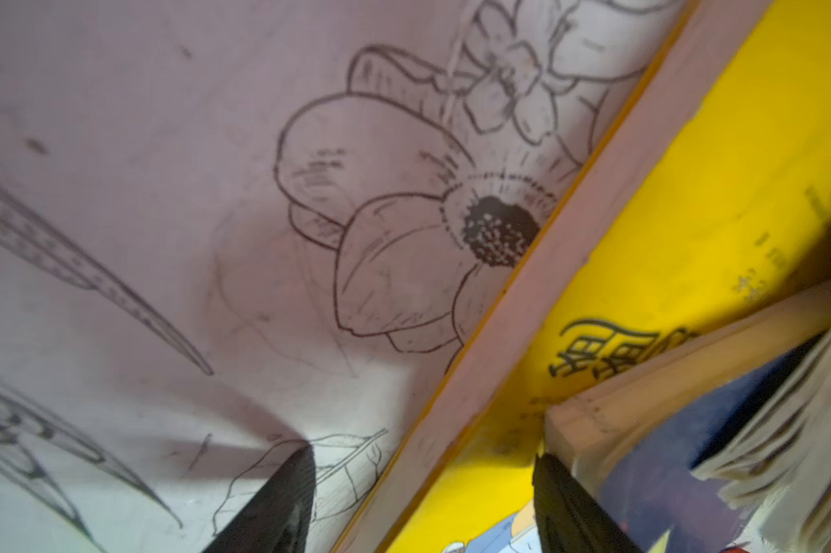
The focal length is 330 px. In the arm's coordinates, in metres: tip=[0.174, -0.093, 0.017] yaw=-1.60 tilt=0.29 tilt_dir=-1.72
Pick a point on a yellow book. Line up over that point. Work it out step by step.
Yellow book: pixel (738, 224)
Going straight down, the gripper lands at: (426, 471)
Error right in the picture ≈ 0.084 m
Error up in the picture ≈ 0.061 m
Picture right, in the arm's axes = (cos(yaw), sin(yaw)) = (cos(-1.60), sin(-1.60)) = (-0.029, -1.000)
Picture up, in the arm's axes = (-sin(yaw), cos(yaw)) = (1.000, -0.029)
Move = error right × picture right + error up × picture up = 0.084 × (-0.029, -1.000) + 0.061 × (1.000, -0.029) = (0.059, -0.086) m
New position = tip + move = (0.174, -0.093) + (0.059, -0.086) = (0.233, -0.179) m
Length of the move = √(0.059² + (-0.086)²) = 0.104 m
Lined up before the move (within 0.02 m)? 0.104 ≥ 0.02, so no
